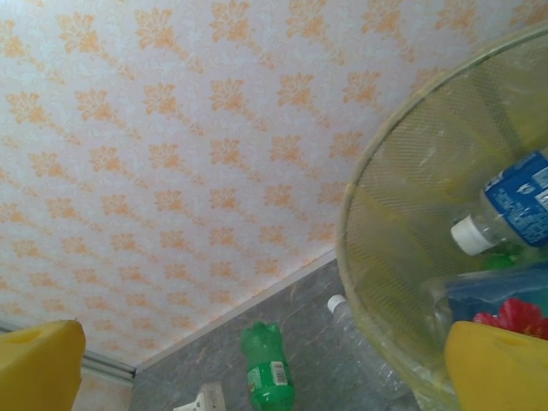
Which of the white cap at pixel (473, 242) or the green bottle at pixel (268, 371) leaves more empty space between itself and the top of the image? the green bottle
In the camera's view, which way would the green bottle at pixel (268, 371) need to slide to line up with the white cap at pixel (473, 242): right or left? right
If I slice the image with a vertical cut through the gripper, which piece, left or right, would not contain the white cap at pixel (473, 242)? left
